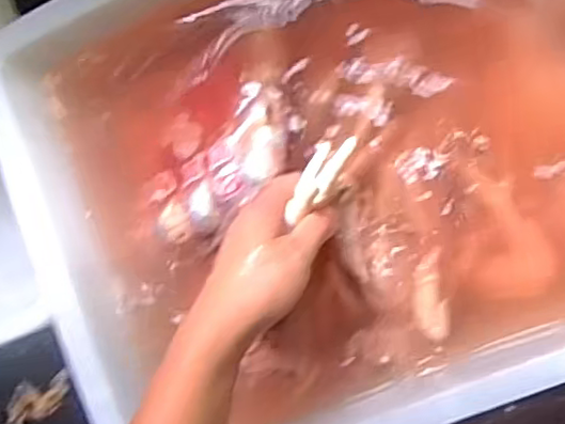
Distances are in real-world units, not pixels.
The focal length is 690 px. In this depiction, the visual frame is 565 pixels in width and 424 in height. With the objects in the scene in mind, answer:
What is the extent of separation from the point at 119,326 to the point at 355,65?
266mm

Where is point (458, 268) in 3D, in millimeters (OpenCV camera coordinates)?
(139, 44, 530)

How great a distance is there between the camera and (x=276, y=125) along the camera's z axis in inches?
20.89

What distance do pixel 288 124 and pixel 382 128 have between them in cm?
7.3

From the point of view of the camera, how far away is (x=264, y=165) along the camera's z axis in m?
0.511

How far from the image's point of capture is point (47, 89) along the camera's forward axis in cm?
54.0

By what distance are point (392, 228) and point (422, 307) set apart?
65mm

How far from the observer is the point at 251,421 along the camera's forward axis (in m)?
0.545

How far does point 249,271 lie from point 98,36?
232mm

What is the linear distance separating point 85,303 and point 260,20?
246 mm

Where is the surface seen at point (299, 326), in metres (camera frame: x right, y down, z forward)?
(0.016, 0.090, 0.559)

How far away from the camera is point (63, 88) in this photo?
54.5cm

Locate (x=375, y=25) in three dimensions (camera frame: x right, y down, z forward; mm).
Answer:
(75, -151, 540)

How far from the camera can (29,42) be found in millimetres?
524

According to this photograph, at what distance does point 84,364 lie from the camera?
0.525 m

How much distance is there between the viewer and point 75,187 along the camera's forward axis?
55.4 centimetres

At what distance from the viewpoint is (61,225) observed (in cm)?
53.5

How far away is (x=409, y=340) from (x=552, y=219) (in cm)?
14.3
